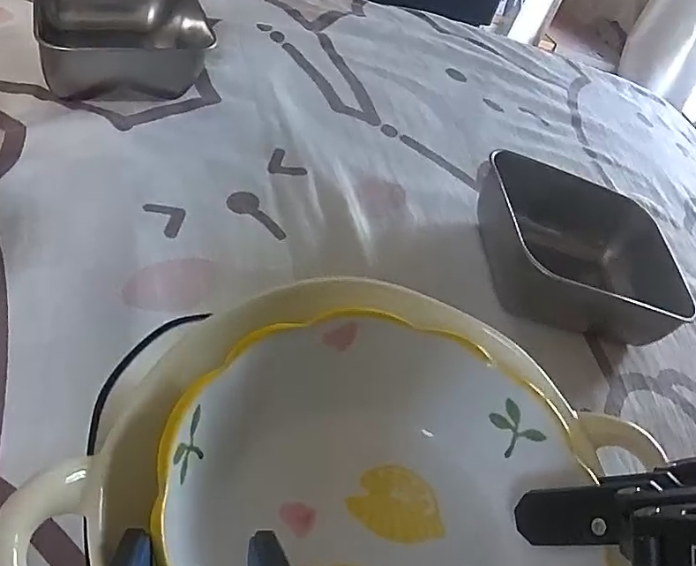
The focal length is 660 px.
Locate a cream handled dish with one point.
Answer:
(125,492)

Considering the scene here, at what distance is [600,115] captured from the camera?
64.0cm

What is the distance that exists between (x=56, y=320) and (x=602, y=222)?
34.9 centimetres

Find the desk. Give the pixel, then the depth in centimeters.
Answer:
[295, 173], 37.9 centimeters

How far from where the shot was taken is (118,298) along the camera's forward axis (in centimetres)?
27.7

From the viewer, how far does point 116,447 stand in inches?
6.26

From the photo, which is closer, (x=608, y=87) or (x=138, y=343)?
(x=138, y=343)

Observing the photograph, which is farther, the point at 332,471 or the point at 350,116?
the point at 350,116

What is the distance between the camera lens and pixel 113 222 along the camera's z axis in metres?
0.306

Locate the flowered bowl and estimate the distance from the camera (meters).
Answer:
(383, 482), 0.209 meters

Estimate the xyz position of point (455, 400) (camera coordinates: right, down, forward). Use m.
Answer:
(0.037, 0.039, 0.222)

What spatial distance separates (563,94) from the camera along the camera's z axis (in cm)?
63.3

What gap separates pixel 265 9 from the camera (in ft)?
1.722

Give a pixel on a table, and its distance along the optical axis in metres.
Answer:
(339, 120), 0.438 metres

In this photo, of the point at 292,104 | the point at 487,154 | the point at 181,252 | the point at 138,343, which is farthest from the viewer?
the point at 487,154

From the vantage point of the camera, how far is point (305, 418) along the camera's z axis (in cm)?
20.5

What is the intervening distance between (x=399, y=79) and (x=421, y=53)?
0.231 ft

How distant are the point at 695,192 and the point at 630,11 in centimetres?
272.7

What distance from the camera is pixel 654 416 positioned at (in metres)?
0.360

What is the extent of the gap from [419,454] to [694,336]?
1.055 ft

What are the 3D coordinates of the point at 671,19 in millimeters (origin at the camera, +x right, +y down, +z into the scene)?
(1481, -1197, 2520)
